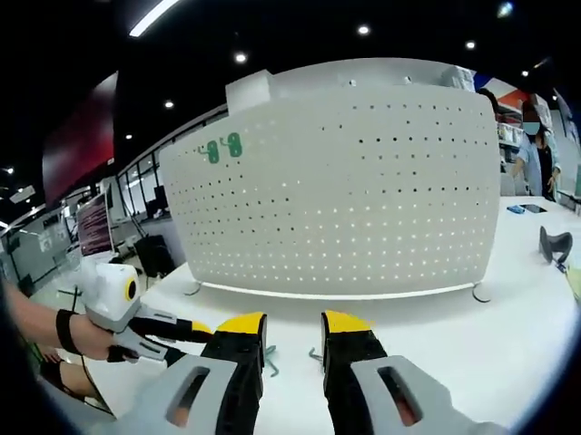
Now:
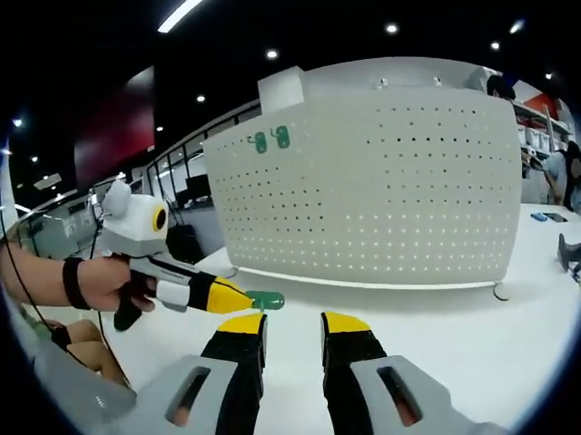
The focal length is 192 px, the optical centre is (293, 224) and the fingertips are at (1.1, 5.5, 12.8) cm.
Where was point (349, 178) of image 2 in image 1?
[317, 185]
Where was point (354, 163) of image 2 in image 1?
[320, 168]
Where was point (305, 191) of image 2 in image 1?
[272, 200]
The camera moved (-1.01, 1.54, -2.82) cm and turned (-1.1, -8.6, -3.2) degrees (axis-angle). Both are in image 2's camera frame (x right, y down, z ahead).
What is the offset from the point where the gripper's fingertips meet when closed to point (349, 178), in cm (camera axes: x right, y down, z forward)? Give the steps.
Match in image 1: (317, 185)
Lens distortion: small
Corrected for the turn = (317, 185) rotated by (1.1, 8.6, 3.2) degrees = (350, 182)
Shift in y = 182 - 178 = 4 px, too small to triangulate
Depth by eye ≈ 31.3 cm
Right of the camera ≈ 9.6 cm
Down from the camera ≈ -7.7 cm
Offset = (right, down, depth) - fingertips = (9.6, -7.7, 31.3) - (1.1, 5.5, 12.8) = (8.5, -13.2, 18.5) cm
Is that point where the fingertips would close? no
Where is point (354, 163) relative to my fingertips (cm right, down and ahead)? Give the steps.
Match in image 1: (320, 168)
Lens distortion: small
Corrected for the turn = (320, 168) rotated by (1.1, 8.6, 3.2) degrees = (354, 164)
Shift in y = 164 - 163 = 1 px, too small to triangulate
Depth by eye ≈ 30.1 cm
Right of the camera ≈ 10.2 cm
Down from the camera ≈ -10.2 cm
Offset = (right, down, depth) - fingertips = (10.2, -10.2, 30.1) - (1.1, 5.5, 12.8) = (9.1, -15.7, 17.3) cm
Is that point where the fingertips would close? no
